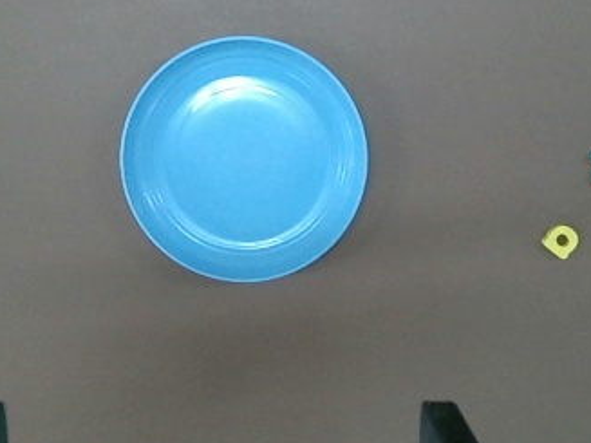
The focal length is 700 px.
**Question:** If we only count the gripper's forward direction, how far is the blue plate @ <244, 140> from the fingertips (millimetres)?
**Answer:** 416

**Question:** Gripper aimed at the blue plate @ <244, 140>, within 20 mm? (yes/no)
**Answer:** no

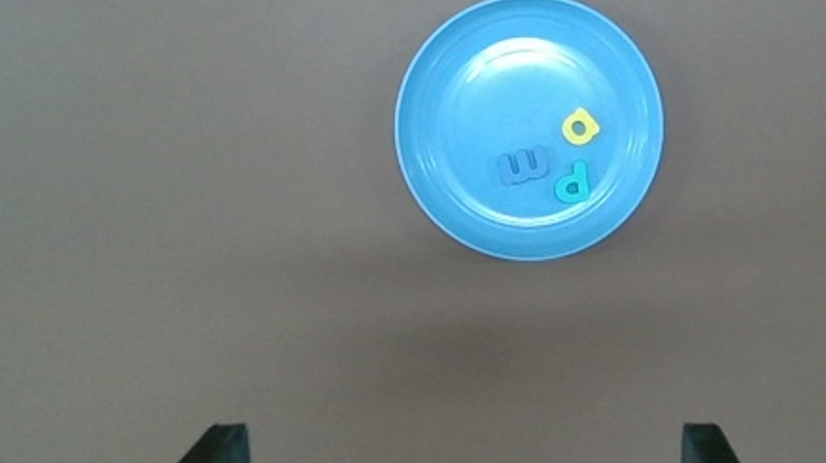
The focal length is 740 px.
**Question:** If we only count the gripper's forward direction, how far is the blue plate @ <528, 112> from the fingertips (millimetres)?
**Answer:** 399

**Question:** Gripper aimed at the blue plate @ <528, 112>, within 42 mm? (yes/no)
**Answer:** no

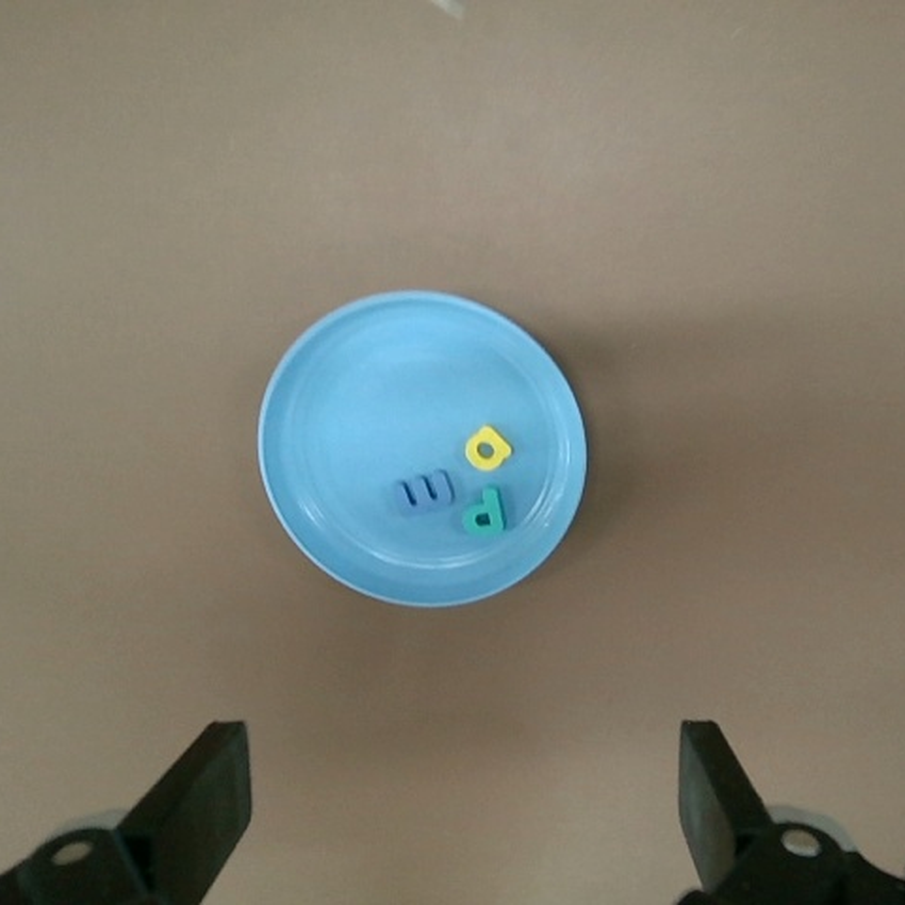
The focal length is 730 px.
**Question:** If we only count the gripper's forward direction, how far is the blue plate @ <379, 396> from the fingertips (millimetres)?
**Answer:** 292

